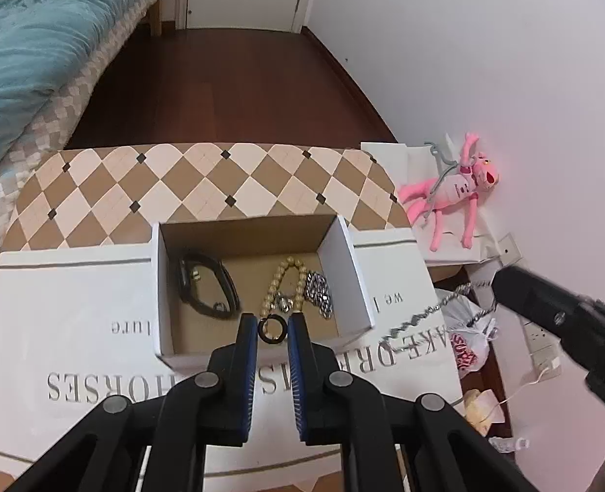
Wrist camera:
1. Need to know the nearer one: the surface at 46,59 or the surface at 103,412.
It looks like the surface at 103,412 is nearer.
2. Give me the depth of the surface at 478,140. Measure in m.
It's 0.787 metres away.
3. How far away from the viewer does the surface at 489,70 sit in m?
Around 0.666 metres.
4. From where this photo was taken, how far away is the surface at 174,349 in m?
The camera is 0.257 metres from the surface at 174,349.
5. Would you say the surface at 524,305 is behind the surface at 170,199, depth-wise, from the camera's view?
No
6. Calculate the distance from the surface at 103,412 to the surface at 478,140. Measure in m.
I'd say 1.024 metres.
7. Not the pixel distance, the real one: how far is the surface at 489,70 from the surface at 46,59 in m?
Just about 1.095 metres.
